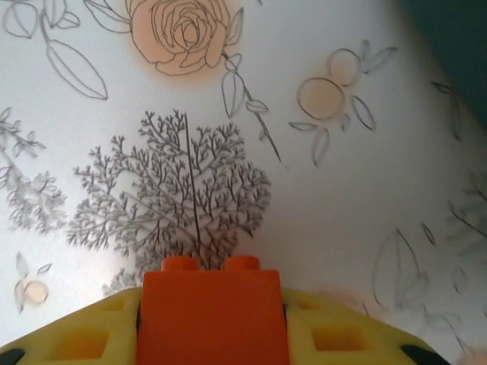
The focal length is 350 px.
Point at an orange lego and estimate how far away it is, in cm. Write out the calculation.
Location: (193, 345)
Edges: (140, 322), (285, 322)
Apparent size = 285 - 140 = 145 px
True size ≈ 3.1 cm
Distance from the camera = focal length · true size / apparent size = 350 · 3.1 / 145 = 7.5 cm
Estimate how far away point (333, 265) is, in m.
0.104
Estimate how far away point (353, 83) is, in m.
0.093
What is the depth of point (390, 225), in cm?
10.1
